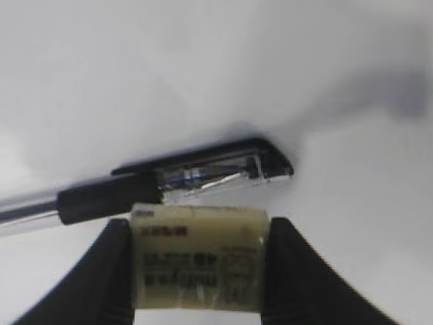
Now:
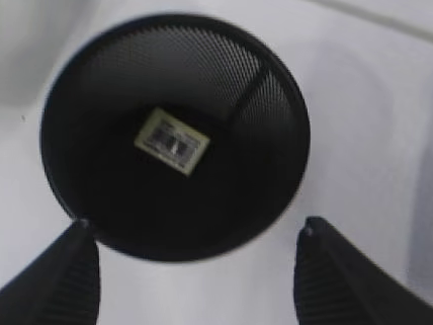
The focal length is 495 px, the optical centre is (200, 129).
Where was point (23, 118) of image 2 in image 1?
out of view
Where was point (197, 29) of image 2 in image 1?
out of view
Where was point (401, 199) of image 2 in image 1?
out of view
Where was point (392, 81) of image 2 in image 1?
out of view
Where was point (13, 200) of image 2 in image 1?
out of view
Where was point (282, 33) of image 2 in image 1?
out of view
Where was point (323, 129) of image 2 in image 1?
out of view
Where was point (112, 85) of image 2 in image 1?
out of view
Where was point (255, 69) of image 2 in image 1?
out of view
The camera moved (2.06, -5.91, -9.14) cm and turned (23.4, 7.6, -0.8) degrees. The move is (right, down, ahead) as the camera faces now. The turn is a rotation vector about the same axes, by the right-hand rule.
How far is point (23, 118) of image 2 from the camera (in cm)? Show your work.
Match in image 1: out of view, so can't triangulate
Estimated depth ≈ 25.3 cm
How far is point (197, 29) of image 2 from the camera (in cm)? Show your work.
Match in image 1: out of view, so can't triangulate
Estimated depth ≈ 17.0 cm
